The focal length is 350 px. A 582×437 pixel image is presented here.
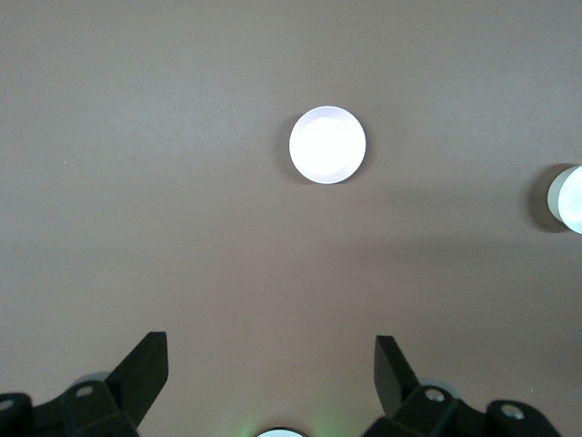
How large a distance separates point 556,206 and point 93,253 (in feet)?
2.640

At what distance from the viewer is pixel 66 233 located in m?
0.645

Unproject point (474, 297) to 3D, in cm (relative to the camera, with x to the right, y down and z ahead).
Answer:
(32.4, 13.4, 63.0)

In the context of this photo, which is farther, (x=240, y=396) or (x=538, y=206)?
(x=240, y=396)

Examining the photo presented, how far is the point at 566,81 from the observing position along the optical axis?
0.564 metres

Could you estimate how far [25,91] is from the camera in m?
0.604

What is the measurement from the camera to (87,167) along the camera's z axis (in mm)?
622

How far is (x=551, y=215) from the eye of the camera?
0.600 meters

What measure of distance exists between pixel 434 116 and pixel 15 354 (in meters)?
0.903

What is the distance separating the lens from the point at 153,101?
598mm

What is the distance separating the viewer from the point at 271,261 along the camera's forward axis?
63.7cm

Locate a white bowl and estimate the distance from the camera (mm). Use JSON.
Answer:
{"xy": [568, 198], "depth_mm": 551}

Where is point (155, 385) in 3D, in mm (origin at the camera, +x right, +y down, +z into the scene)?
(-56, 65, 140)

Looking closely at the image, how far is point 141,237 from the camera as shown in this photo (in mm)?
639

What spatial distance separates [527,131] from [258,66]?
1.506 feet

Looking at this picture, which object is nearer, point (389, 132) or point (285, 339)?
point (389, 132)

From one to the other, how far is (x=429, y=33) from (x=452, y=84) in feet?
0.291
